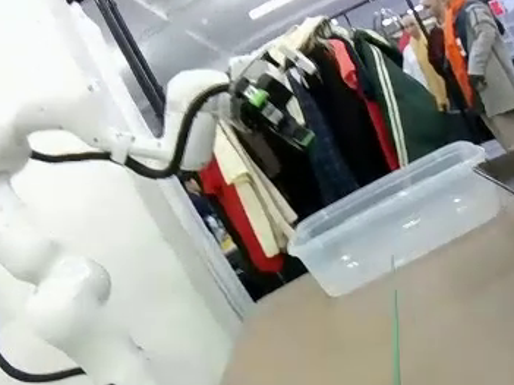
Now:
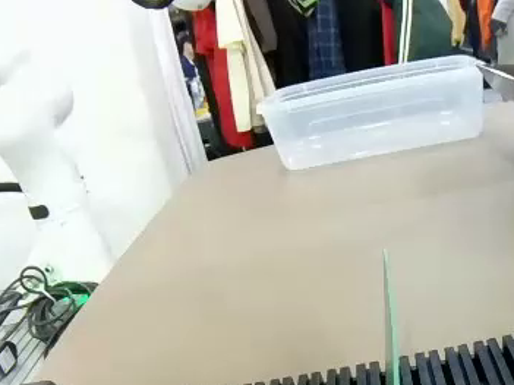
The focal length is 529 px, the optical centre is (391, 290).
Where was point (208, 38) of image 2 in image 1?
[213, 177]
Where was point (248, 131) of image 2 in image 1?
[277, 255]
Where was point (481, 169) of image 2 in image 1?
[508, 251]
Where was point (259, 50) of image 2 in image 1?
[265, 176]
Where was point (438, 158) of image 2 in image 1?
[466, 250]
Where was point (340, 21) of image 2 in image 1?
[332, 128]
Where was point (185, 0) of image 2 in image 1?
[190, 163]
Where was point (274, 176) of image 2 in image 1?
[321, 306]
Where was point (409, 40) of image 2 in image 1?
[400, 127]
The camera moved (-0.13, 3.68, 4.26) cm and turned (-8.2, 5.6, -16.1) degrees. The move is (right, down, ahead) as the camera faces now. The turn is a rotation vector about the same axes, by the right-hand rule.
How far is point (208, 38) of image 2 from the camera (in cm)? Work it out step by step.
In image 1: (213, 177)
Lens distortion: too large to triangulate
Depth by eye ≈ 178.8 cm
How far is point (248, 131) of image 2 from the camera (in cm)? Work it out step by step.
In image 1: (277, 255)
Lens distortion: too large to triangulate
Depth by eye ≈ 194.1 cm
